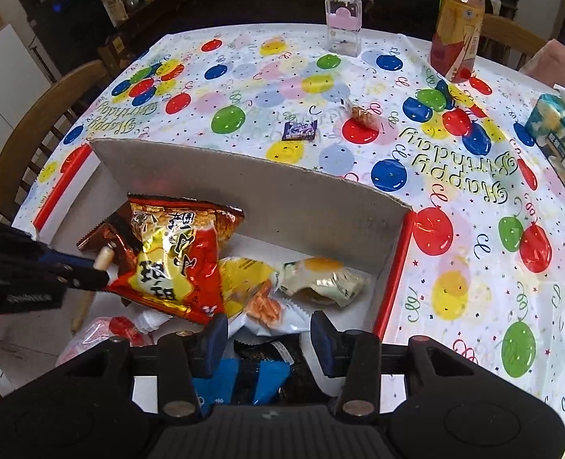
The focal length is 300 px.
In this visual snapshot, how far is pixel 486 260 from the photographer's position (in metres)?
0.248

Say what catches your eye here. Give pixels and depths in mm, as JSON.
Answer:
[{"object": "wooden chair", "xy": [28, 138], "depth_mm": 484}, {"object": "small brown wrapped sweet", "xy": [362, 115], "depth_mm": 333}, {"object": "egg-picture packet", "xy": [322, 280], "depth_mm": 226}, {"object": "stick", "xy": [104, 258], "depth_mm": 231}, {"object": "orange drink bottle", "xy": [458, 32], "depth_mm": 305}, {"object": "purple candy", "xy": [299, 130], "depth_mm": 344}]

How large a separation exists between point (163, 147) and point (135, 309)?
0.150 metres

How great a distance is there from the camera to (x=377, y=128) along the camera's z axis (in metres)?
0.339

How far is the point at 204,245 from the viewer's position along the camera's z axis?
0.217 metres

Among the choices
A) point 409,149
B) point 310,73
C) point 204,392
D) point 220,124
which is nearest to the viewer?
point 204,392

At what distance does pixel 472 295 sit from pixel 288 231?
18.0cm

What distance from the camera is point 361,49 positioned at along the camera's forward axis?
1.427 ft

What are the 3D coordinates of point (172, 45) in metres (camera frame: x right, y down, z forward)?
(-0.223, -0.390, 0.527)

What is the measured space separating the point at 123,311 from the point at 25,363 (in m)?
0.120

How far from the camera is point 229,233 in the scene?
24.0 cm

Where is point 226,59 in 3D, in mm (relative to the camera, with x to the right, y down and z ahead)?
(-92, -293, 460)

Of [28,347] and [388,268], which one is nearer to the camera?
[388,268]

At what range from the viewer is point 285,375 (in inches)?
6.95

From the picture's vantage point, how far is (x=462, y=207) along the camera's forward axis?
27.9cm

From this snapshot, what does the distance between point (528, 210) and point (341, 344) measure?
29.7cm

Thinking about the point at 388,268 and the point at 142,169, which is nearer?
the point at 388,268

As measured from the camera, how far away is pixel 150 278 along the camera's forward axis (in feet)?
0.652
